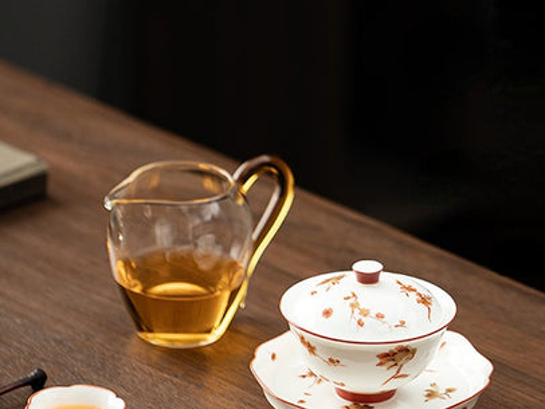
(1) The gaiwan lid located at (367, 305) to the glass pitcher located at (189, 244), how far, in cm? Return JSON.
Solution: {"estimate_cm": 18.8}
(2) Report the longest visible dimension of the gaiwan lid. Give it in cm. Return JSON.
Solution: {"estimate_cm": 9.5}
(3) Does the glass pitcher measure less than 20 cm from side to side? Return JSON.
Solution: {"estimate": true}
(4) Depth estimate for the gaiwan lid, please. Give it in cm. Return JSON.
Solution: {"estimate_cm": 109.2}
